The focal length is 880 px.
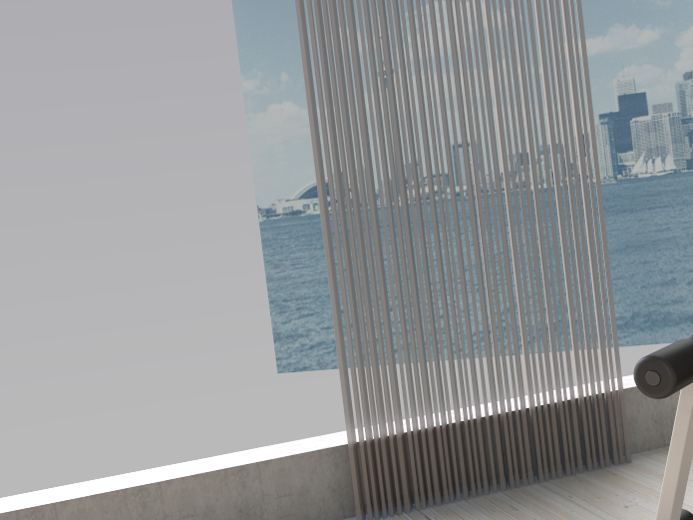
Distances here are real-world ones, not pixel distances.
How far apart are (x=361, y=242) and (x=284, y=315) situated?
31.6m

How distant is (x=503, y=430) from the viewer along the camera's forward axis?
3.27m

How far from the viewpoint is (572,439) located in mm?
3394

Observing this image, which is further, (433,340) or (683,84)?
(683,84)

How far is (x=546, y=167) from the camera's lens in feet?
10.7

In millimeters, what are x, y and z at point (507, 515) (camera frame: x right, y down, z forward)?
(540, 858, 2985)

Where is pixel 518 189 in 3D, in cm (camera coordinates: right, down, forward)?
(624, -258, 3205)

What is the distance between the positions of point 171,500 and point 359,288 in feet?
3.10

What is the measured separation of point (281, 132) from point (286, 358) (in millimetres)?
8785

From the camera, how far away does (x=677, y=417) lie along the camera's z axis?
70.6 inches

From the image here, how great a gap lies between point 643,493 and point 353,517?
101cm

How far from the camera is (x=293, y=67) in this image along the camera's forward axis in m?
33.6

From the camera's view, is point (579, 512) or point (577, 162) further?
point (577, 162)

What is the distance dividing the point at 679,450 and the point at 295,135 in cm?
3252

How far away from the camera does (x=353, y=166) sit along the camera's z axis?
3.06 meters

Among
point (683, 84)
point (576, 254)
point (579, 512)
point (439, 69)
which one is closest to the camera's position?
point (579, 512)

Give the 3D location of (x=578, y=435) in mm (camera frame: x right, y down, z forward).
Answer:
(869, 656, 3310)

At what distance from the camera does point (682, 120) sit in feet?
100

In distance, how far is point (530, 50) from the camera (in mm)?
31540

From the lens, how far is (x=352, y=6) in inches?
121

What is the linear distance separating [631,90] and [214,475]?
3048 cm

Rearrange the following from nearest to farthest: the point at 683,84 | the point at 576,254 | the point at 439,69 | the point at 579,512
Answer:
1. the point at 579,512
2. the point at 439,69
3. the point at 576,254
4. the point at 683,84

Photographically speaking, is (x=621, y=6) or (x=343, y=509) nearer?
(x=343, y=509)
